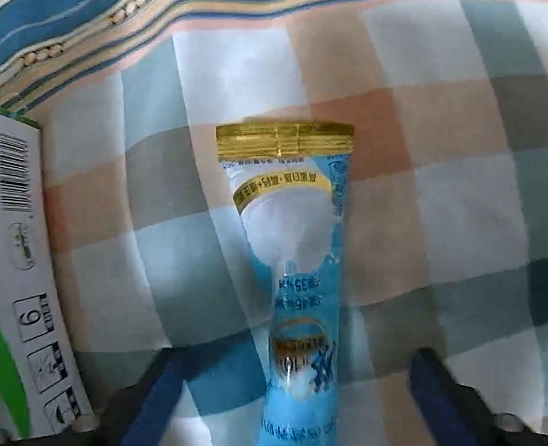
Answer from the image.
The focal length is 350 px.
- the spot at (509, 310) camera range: 11.0 cm
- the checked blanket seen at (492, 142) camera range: 11.0 cm
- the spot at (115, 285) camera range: 12.4 cm
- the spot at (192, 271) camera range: 12.0 cm
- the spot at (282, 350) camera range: 10.1 cm
